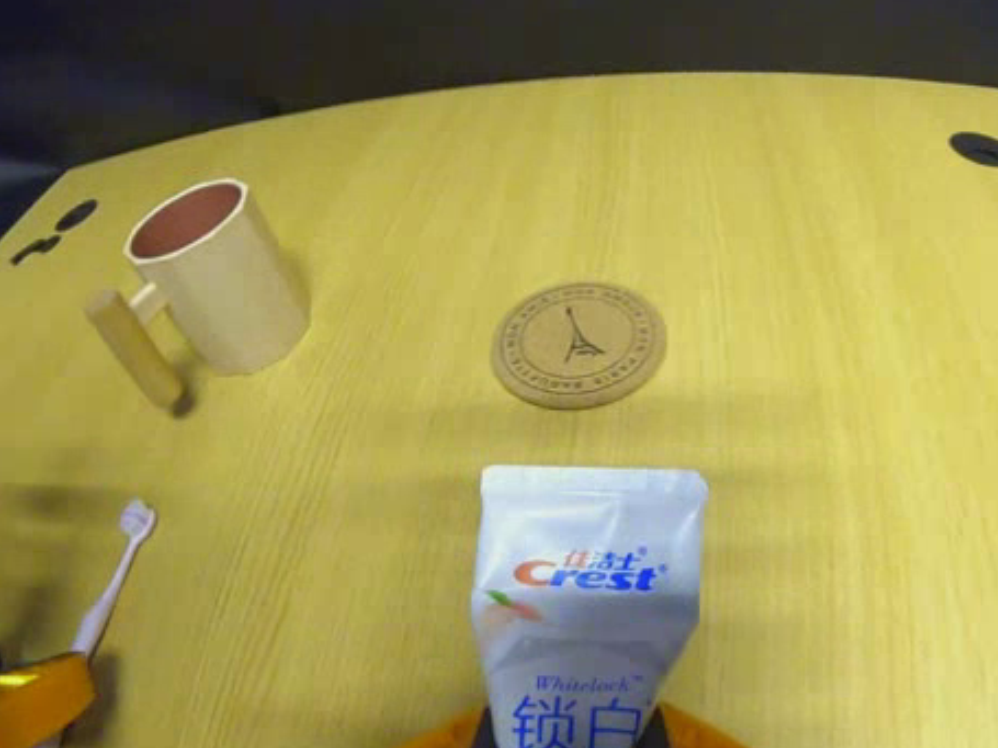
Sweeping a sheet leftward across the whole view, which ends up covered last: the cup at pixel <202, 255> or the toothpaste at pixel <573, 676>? The cup.
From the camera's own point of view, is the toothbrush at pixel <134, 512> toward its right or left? Left.
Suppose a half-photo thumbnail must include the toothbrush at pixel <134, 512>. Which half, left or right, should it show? Left.
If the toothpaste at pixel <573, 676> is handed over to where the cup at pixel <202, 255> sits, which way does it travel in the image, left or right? Left.
